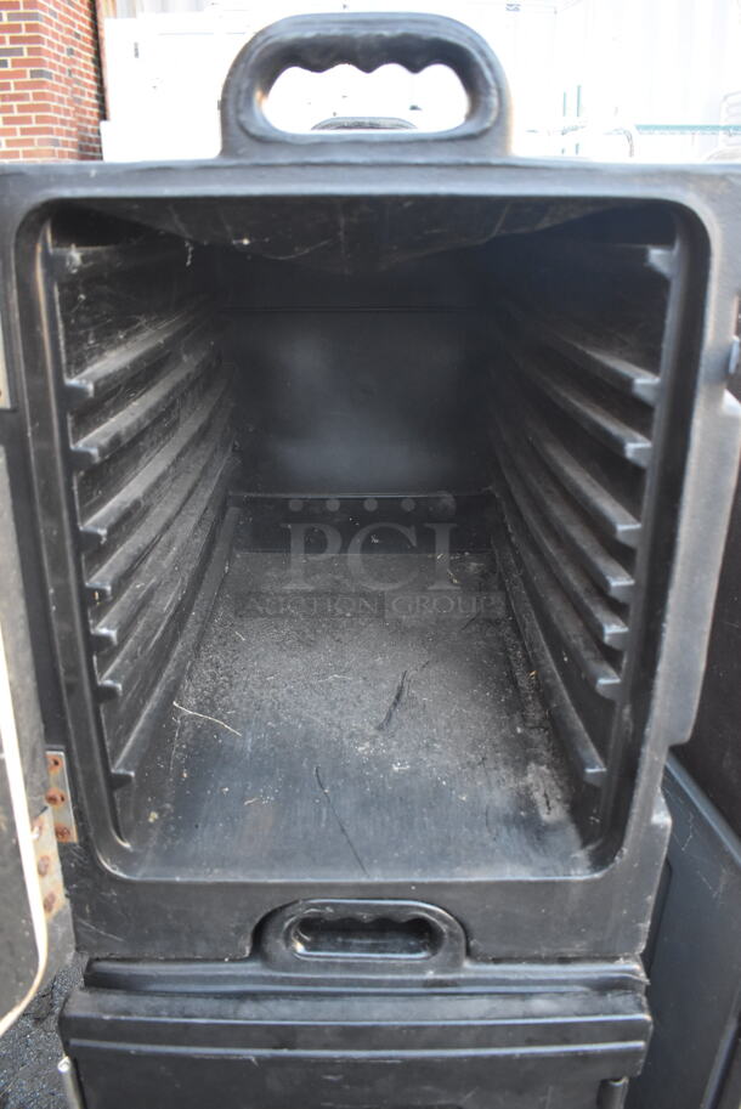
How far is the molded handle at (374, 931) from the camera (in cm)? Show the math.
Edge pixels: (258, 934), (466, 937)
Real size ≈ 15.1 cm
Apparent size = sqrt((466 - 258)^2 + (937 - 934)^2) = 208 px
Focal length ≈ 830 px
Distance = focal length * real size / apparent size = 830 * 15.1 / 208 = 60.3 cm
